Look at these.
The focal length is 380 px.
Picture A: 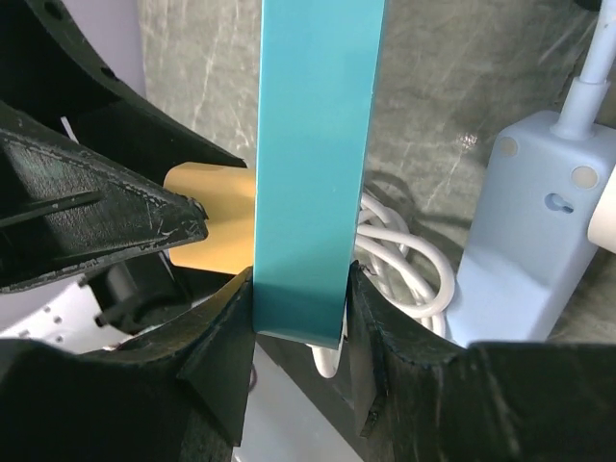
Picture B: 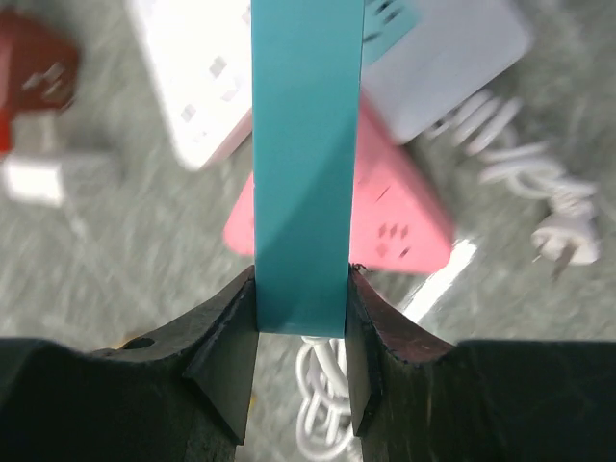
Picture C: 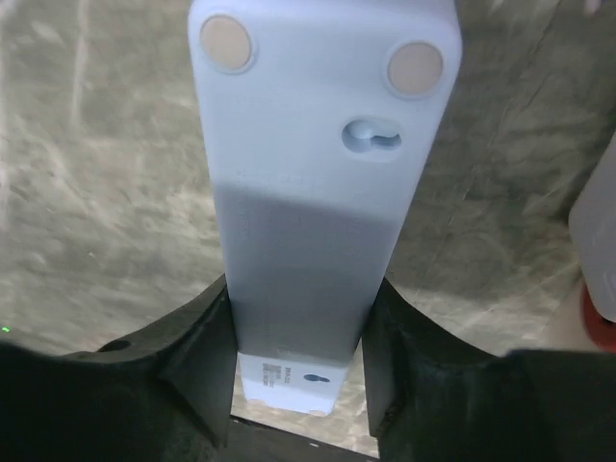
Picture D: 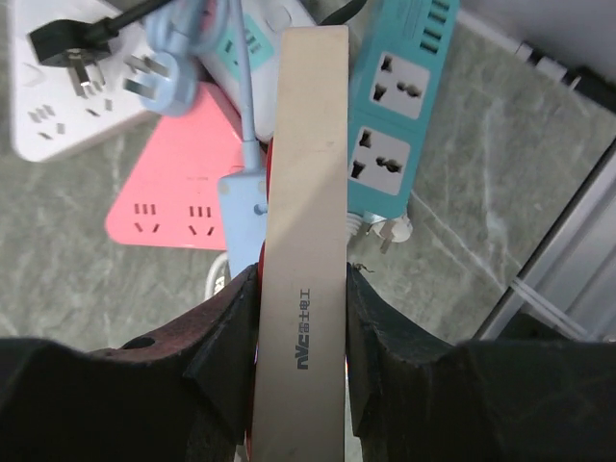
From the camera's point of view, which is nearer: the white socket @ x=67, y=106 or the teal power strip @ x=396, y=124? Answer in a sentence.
When the white socket @ x=67, y=106 and the teal power strip @ x=396, y=124 are compared by distance to the camera, the closer is the teal power strip.
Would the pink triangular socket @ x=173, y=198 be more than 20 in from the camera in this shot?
no
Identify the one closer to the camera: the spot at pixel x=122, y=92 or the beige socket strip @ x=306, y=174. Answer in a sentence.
For the spot at pixel x=122, y=92 versus the beige socket strip @ x=306, y=174, closer to the camera is the beige socket strip @ x=306, y=174.
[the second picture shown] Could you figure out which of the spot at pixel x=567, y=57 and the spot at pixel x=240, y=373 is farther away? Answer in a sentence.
For the spot at pixel x=567, y=57 versus the spot at pixel x=240, y=373, the deeper object is the spot at pixel x=567, y=57.
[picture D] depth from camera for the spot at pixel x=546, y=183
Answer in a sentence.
The spot at pixel x=546, y=183 is at a depth of 11.0 in.
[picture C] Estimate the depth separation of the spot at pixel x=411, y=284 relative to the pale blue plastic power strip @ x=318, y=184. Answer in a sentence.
From the viewpoint, the spot at pixel x=411, y=284 is farther than the pale blue plastic power strip @ x=318, y=184 by approximately 3.0 in.
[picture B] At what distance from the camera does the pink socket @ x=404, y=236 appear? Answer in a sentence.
The pink socket @ x=404, y=236 appears at a camera distance of 8.7 in.
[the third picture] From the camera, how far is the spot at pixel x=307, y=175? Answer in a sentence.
Looking through the camera, the spot at pixel x=307, y=175 is about 3.0 in away.
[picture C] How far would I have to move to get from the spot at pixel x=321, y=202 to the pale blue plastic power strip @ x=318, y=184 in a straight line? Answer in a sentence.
The segment joining the spot at pixel x=321, y=202 and the pale blue plastic power strip @ x=318, y=184 has a length of 0.2 in.
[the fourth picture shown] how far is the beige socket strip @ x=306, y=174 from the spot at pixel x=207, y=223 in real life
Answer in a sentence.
The spot at pixel x=207, y=223 and the beige socket strip @ x=306, y=174 sit about 6.0 in from each other.
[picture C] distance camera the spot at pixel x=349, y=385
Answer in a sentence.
From the look of it, the spot at pixel x=349, y=385 is 8.0 in from the camera.
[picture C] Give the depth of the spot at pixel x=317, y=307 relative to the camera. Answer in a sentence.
The estimated depth of the spot at pixel x=317, y=307 from the camera is 4.3 in.
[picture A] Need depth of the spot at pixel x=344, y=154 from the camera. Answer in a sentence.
The camera sees the spot at pixel x=344, y=154 at a depth of 4.2 in.
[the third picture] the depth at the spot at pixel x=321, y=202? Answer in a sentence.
The spot at pixel x=321, y=202 has a depth from the camera of 3.1 in.
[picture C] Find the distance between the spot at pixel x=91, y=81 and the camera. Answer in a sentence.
Relative to the camera, the spot at pixel x=91, y=81 sits at a depth of 5.1 in.
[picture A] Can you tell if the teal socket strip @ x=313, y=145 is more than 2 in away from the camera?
yes
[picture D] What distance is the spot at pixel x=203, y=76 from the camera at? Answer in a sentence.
The z-distance from the camera to the spot at pixel x=203, y=76 is 10.3 in.
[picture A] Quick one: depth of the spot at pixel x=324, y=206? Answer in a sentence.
Looking through the camera, the spot at pixel x=324, y=206 is about 4.5 in away.
